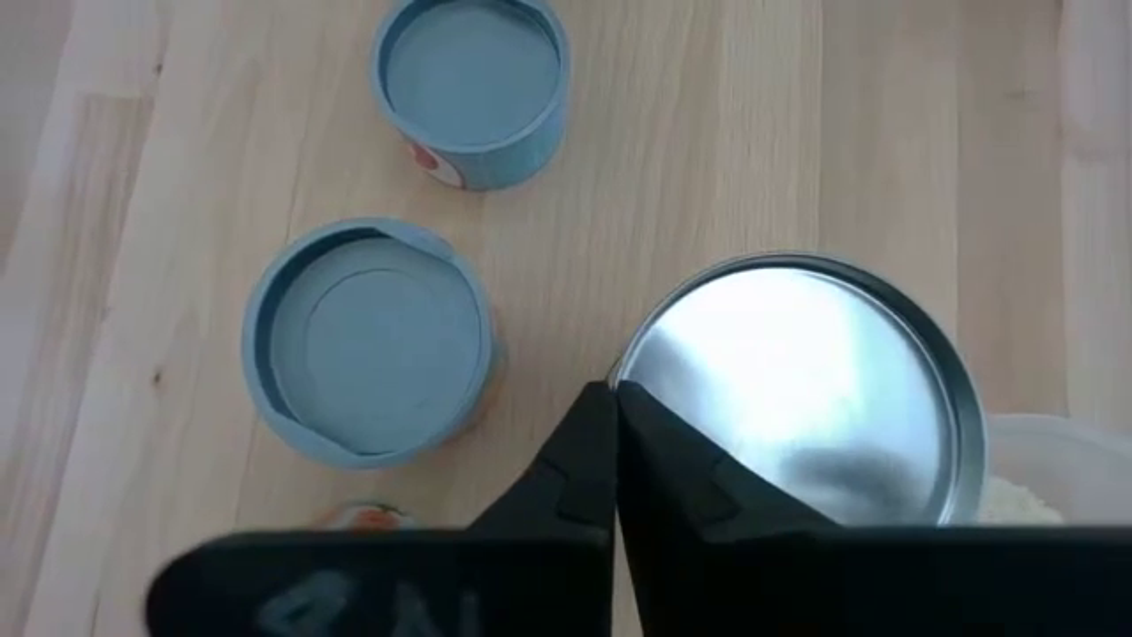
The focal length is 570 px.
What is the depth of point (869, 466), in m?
0.118
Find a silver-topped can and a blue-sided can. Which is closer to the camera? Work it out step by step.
Silver-topped can: at (787, 353), depth: about 11.8 cm
Blue-sided can: at (469, 64), depth: about 19.0 cm
Comparison: 11.8 < 19.0
Answer: silver-topped can
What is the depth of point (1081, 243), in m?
0.259
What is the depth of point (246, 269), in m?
0.250
